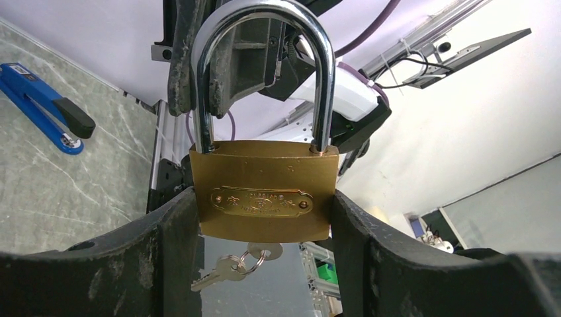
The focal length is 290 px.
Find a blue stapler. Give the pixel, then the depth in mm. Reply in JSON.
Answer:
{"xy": [48, 106], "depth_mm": 416}

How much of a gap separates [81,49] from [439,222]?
8.841 ft

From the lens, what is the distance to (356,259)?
9.3 cm

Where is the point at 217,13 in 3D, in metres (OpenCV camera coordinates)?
(-0.022, -0.052, 0.100)

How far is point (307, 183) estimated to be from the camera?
12.5 cm

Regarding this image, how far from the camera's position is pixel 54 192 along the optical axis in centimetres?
39.7

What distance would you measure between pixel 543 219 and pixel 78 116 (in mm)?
2779

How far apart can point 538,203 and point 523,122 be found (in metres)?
1.00

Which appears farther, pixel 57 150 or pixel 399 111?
pixel 399 111

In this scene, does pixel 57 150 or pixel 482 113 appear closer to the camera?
pixel 57 150

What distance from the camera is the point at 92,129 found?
433mm

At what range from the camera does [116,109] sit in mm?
576

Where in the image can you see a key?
[265,249]

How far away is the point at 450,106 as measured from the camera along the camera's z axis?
1246 mm

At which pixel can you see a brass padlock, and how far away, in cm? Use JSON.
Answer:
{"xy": [265, 191], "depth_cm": 12.6}

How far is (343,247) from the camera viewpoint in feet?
0.36

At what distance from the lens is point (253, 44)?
159 mm

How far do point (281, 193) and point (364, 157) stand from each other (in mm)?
1421

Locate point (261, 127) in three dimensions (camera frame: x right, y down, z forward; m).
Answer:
(-0.054, -0.099, 0.852)

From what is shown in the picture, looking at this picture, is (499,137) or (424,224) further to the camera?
(424,224)

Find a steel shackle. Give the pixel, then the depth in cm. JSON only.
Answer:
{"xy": [265, 13], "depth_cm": 9.9}
